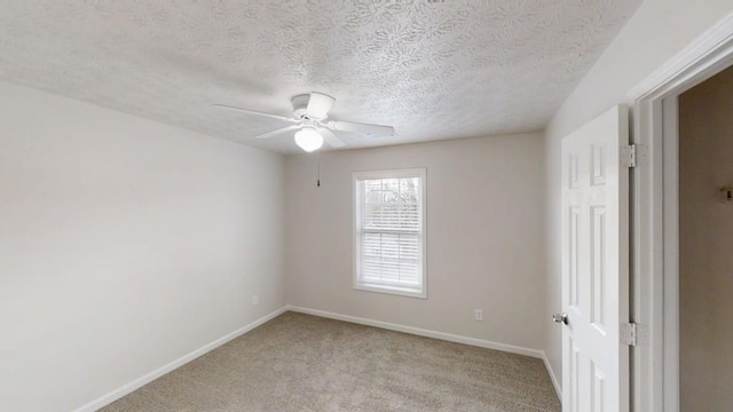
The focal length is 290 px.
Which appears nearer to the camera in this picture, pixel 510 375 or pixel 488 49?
pixel 488 49

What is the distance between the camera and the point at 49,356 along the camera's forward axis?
203 cm

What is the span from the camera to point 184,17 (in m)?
1.21

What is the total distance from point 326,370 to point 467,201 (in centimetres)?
230

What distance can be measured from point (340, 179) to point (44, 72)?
2779 millimetres

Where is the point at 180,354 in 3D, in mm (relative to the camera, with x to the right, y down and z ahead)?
(-1855, 1479, 2893)

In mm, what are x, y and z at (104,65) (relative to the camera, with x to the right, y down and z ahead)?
(-1483, -795, 1645)

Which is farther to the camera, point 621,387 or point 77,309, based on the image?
point 77,309

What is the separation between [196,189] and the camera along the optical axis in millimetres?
3062

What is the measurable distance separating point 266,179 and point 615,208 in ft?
12.1

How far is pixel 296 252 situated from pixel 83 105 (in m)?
2.77

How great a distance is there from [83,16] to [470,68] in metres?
1.82

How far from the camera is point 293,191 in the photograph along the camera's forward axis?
4.28 metres

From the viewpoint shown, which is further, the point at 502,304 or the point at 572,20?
the point at 502,304

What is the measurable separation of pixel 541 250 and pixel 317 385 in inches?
100

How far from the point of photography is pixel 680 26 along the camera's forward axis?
92 cm

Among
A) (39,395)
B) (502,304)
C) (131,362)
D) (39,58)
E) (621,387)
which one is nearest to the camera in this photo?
(621,387)

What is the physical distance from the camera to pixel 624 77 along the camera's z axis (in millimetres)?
1298

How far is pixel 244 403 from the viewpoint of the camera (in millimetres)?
2326

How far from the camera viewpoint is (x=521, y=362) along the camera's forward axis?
292cm

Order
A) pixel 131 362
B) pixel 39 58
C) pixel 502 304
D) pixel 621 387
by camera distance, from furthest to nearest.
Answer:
pixel 502 304
pixel 131 362
pixel 39 58
pixel 621 387

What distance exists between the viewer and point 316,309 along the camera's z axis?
4.16 meters

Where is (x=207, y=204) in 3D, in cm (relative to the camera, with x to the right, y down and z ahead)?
(-174, -2, 319)
